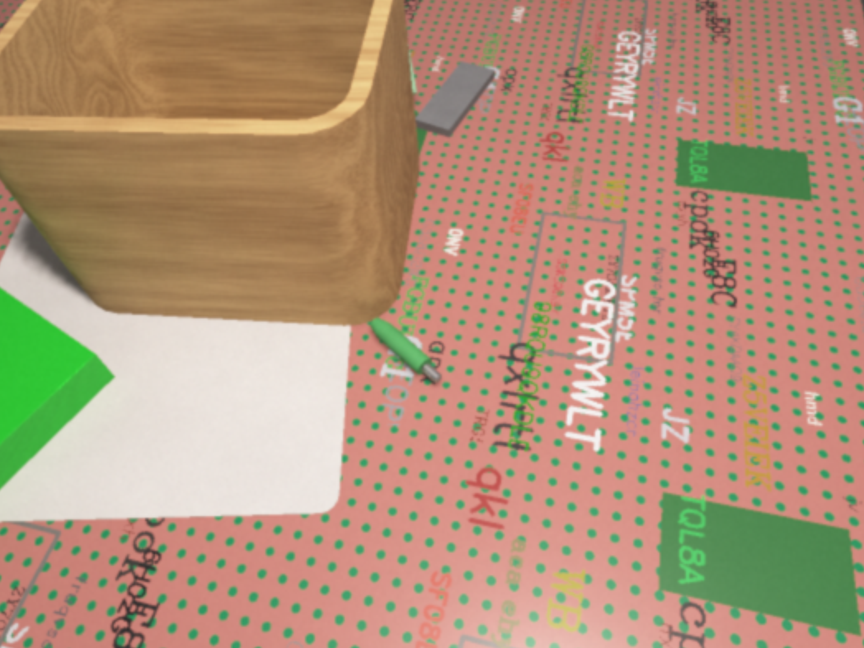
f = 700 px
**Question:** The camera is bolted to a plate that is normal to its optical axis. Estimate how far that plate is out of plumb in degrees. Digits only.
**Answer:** 56

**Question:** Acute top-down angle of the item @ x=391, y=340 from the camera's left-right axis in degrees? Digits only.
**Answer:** 46

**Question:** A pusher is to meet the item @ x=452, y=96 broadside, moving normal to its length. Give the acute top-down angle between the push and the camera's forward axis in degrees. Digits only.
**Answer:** 62

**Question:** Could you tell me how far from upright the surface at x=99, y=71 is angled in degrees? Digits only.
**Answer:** 0

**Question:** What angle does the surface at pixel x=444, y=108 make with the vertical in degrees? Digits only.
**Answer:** 90

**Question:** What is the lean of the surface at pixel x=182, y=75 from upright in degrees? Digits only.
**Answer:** 0

